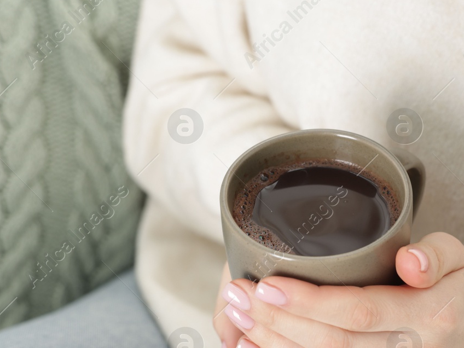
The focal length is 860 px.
1. Let me know the depth of the mug rim.
41.7 centimetres
2. Camera distance of the ceramic mug located at 337,264?
37.8 centimetres
3. Please give distance of the ceramic mug located at 337,264 from the mug rim located at 315,132.
7.4 centimetres
4. How long would a straight line from the point at 364,222 to the point at 178,92 be?
24.7 centimetres
5. I'd like the distance from the camera to the point at 375,319.
40.4 centimetres
